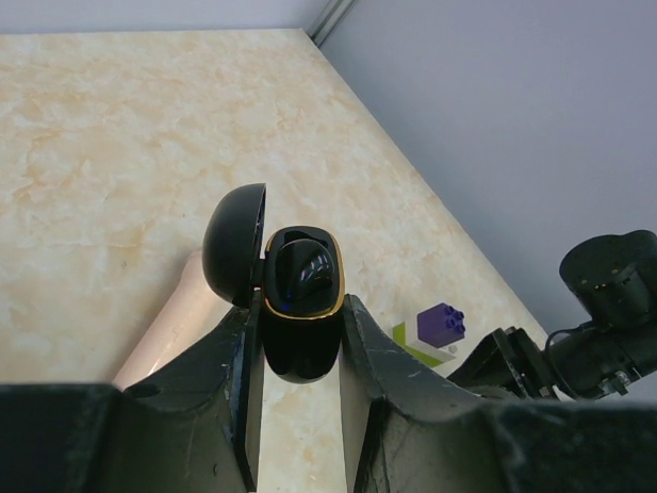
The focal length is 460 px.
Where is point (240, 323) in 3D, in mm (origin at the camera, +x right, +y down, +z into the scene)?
(-22, 19, 113)

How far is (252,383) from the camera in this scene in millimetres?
103

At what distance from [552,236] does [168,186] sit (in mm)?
640

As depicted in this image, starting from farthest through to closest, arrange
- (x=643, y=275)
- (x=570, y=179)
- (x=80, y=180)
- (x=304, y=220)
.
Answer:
(x=570, y=179) → (x=304, y=220) → (x=80, y=180) → (x=643, y=275)

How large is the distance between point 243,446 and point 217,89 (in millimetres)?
569

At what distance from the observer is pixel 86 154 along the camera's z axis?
0.417 m

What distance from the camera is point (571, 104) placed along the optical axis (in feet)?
2.349

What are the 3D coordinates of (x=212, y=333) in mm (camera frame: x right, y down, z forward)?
(-27, 20, 105)

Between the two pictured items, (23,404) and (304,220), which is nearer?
(23,404)

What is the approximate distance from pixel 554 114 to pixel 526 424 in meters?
0.805

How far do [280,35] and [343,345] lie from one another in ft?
2.472

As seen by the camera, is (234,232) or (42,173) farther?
(42,173)

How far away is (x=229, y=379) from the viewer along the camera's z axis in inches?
3.16

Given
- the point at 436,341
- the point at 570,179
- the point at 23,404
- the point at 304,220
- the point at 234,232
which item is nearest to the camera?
the point at 23,404

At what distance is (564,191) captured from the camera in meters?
0.765

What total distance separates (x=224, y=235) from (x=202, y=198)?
37.2 cm

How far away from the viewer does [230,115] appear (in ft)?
1.889

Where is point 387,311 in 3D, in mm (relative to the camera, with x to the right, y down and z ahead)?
(71, 80, 570)

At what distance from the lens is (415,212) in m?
0.733

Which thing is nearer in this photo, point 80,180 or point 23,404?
point 23,404

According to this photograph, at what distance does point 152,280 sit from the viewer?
39.5 centimetres

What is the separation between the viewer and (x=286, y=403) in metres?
0.417

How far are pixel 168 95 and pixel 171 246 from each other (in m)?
0.207
